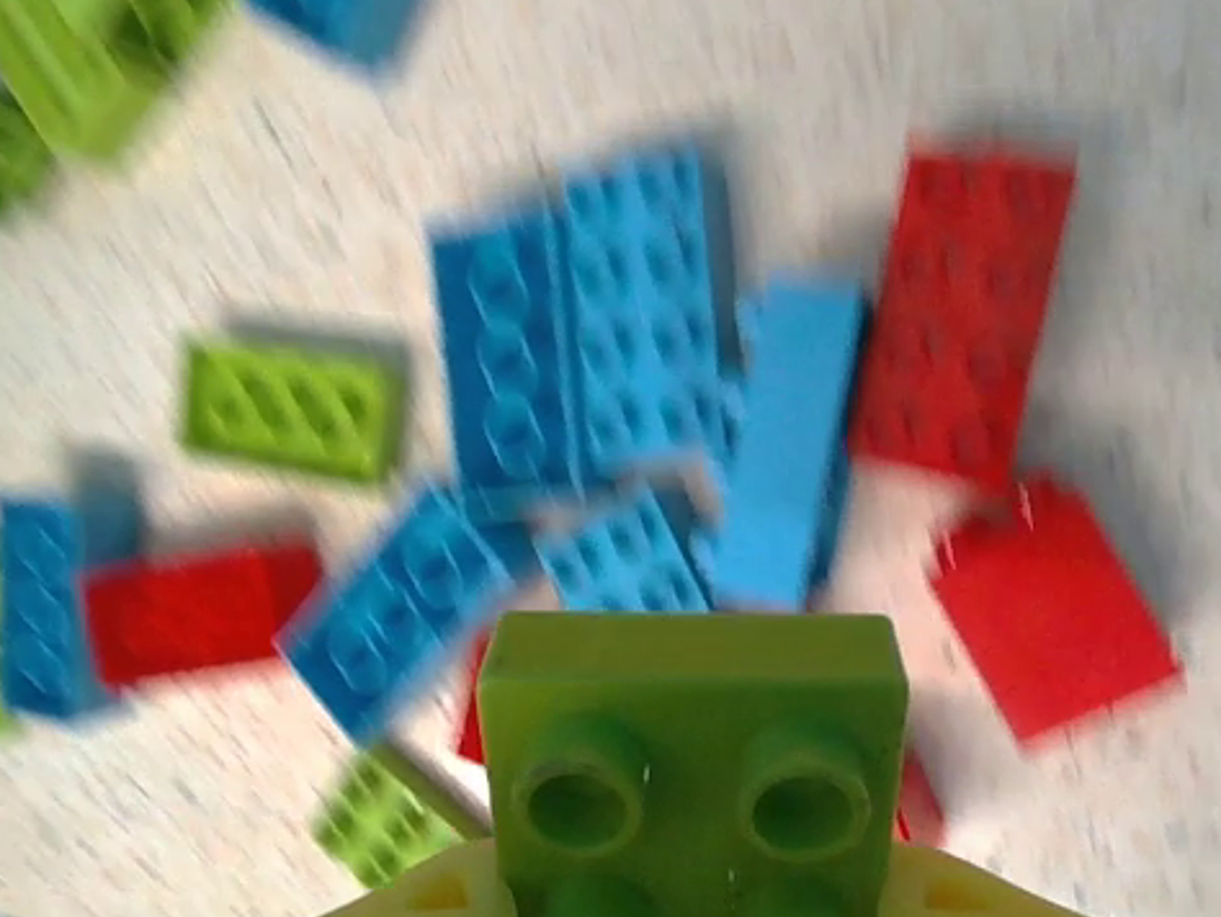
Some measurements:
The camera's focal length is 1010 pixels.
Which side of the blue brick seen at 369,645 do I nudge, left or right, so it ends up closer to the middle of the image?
left
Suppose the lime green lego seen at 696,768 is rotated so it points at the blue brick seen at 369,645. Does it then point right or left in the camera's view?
left
